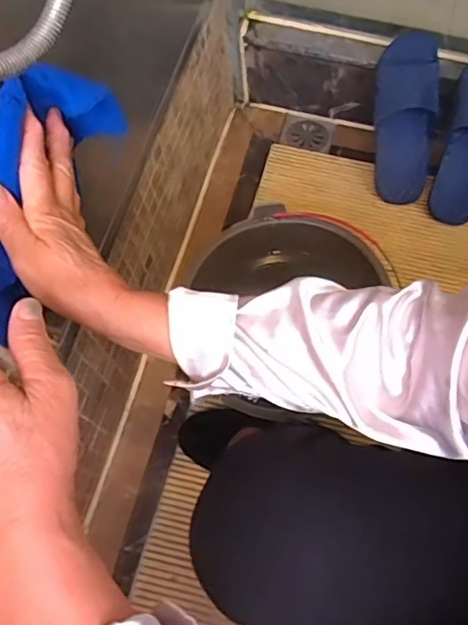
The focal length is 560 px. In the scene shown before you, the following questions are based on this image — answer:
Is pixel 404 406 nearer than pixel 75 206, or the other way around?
pixel 404 406

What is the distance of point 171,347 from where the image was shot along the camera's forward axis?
0.413 metres

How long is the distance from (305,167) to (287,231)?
32.6cm

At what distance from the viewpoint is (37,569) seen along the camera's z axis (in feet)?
0.930

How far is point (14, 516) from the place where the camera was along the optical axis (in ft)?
0.950

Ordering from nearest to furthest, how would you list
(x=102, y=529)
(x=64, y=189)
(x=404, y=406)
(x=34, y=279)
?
(x=404, y=406) → (x=34, y=279) → (x=64, y=189) → (x=102, y=529)

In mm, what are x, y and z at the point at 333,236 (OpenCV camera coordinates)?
(146, -110, 787)

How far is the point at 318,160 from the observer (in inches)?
41.79

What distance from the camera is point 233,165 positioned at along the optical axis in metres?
1.090

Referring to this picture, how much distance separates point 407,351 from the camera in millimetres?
373

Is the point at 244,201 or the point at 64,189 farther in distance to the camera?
the point at 244,201

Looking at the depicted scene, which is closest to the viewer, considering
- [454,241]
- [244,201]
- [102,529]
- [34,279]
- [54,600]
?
[54,600]

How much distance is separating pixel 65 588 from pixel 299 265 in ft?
1.943

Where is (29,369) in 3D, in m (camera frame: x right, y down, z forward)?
(-0.110, 0.030, 0.324)

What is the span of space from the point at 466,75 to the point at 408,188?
0.718 ft

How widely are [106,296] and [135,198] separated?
36.6 centimetres

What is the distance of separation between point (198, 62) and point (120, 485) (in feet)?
2.134

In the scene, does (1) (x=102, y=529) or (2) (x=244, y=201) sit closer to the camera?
(1) (x=102, y=529)

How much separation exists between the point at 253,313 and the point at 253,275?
41.0 centimetres

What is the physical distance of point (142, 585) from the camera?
751 mm

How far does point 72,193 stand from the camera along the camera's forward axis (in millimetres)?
460

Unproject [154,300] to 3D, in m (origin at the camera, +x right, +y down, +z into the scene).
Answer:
(-0.056, -0.009, 0.416)

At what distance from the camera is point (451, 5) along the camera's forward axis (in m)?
1.325
